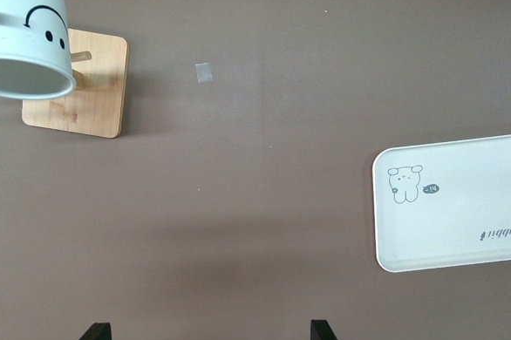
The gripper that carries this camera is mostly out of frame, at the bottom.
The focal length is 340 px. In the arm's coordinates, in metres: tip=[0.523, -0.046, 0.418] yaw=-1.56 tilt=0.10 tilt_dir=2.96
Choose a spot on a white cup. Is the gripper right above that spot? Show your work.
White cup: at (10, 31)
Spot straight below the gripper: (233, 192)
Error right in the image ≈ -0.168 m
Error up in the image ≈ 0.180 m
Image right, in the arm's axes = (cos(yaw), sin(yaw)) = (cos(-1.56), sin(-1.56)) = (0.011, -1.000)
Image up, in the arm's axes = (-sin(yaw), cos(yaw)) = (1.000, 0.011)
Move = error right × image right + error up × image up = -0.168 × (0.011, -1.000) + 0.180 × (1.000, 0.011) = (0.178, 0.170) m
Goal = tip + move = (0.523, -0.046) + (0.178, 0.170) = (0.701, 0.124) m
Distance to move = √(0.178² + 0.170²) = 0.246 m
Lined up (within 0.02 m)? 0.246 ≥ 0.02, so no
